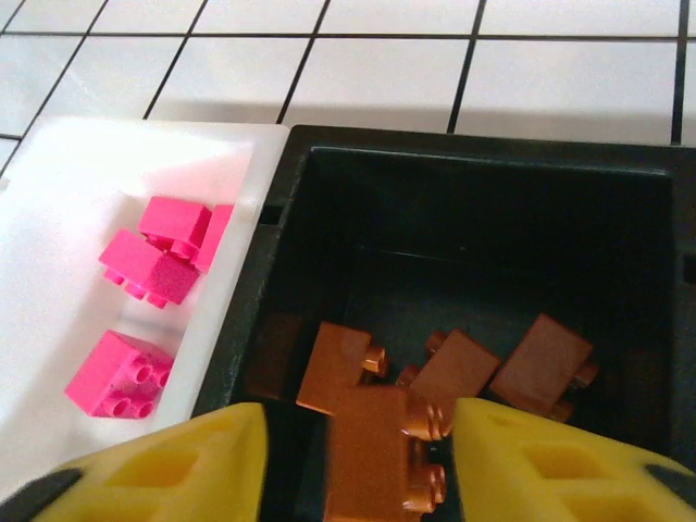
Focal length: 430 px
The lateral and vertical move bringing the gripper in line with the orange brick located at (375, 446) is 1 cm to the right and 4 cm down.
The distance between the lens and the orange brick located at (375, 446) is 13 cm.
